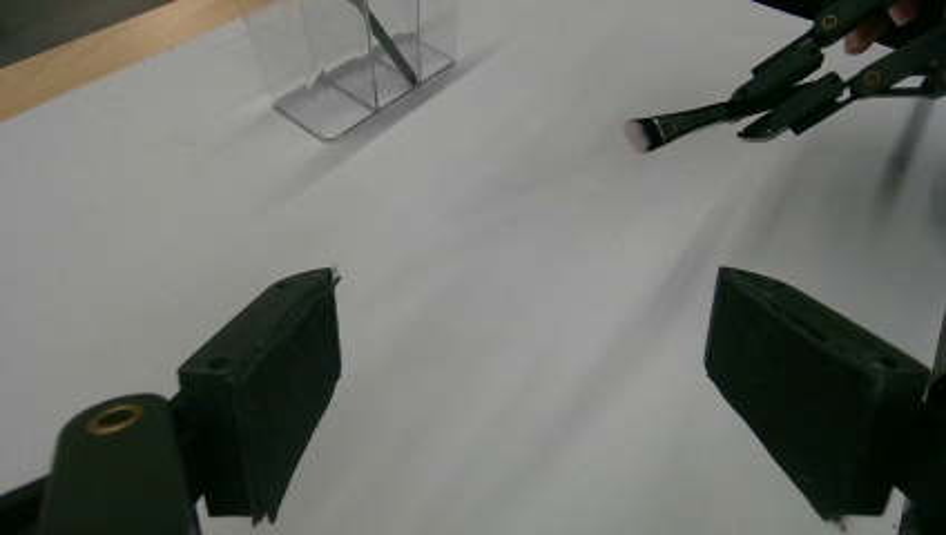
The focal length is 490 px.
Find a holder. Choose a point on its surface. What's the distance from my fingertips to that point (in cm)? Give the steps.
Where the fingertips would meet: pixel (514, 299), depth ≈ 11.4 cm
Holder: pixel (349, 52), depth ≈ 27.5 cm
Ahead = object depth - fingertip depth = 27.5 - 11.4 = 16.1 cm
Right of the fingertips ≈ -8.1 cm
Down from the fingertips ≈ -13.0 cm
Straight-line distance = √(ahead² + right² + down²) = √(16.1² + (-8.1)² + (-13.0)²) = 22.2 cm
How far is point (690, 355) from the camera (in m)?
0.236
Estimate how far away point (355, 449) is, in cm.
20.1
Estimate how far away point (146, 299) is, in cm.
23.5
